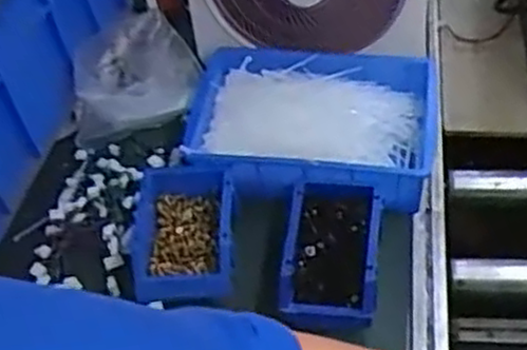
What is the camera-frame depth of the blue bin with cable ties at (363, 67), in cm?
99.4
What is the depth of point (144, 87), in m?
1.05
